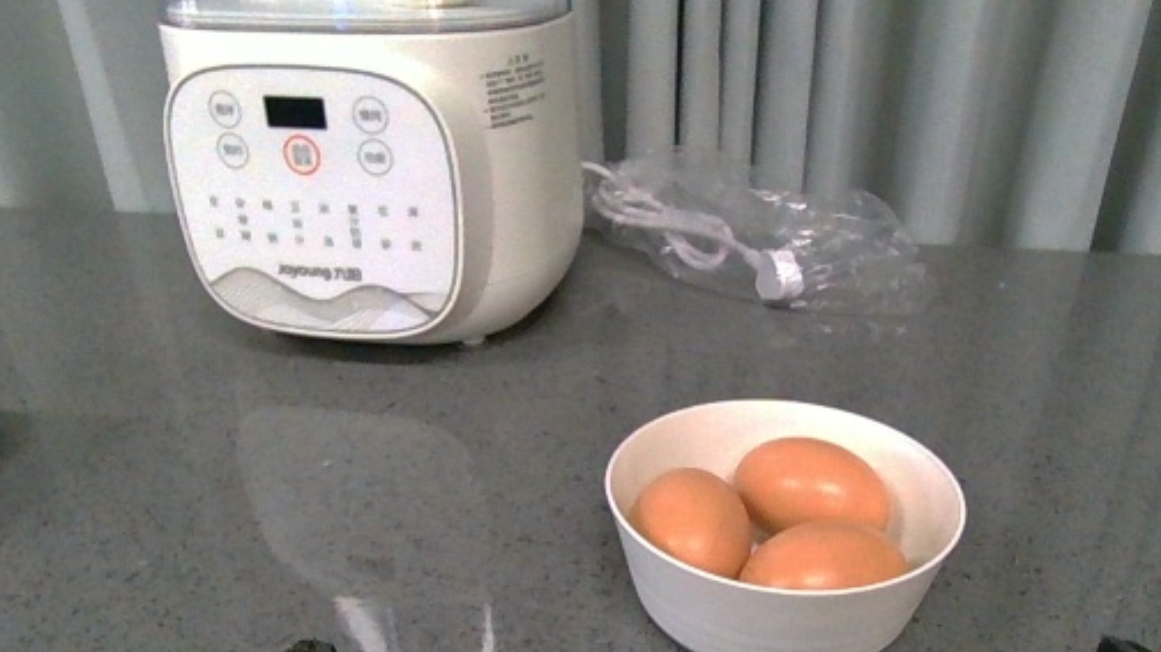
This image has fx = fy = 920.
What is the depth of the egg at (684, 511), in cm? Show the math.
True size ≈ 4.1 cm
Opposite edges: (643, 491), (750, 544)
Apparent size = √((750 − 643)² + (544 − 491)²) = 119 px
Depth = focal length × true size ÷ apparent size = 920 × 4.1 ÷ 119 = 31.7 cm
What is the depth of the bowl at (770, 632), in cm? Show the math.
True size ≈ 10.7 cm
Opposite edges: (620, 537), (959, 537)
Apparent size = 959 − 620 = 339 px
Depth = focal length × true size ÷ apparent size = 920 × 10.7 ÷ 339 = 29.0 cm
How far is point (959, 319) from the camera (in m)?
0.567
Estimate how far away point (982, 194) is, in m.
0.697
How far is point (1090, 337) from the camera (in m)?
0.544
